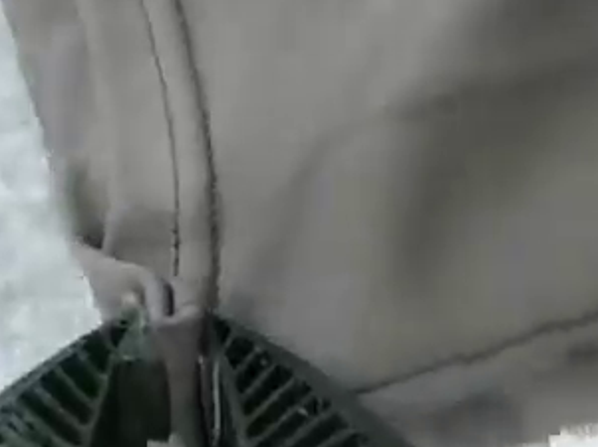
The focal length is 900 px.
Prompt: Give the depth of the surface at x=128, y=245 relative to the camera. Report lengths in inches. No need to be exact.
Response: 6

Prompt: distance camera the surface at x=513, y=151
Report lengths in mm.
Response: 152

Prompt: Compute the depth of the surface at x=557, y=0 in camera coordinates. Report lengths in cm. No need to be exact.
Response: 14

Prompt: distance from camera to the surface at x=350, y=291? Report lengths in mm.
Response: 157

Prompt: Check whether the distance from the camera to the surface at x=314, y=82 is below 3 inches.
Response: no

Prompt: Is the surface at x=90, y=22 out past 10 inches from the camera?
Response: no

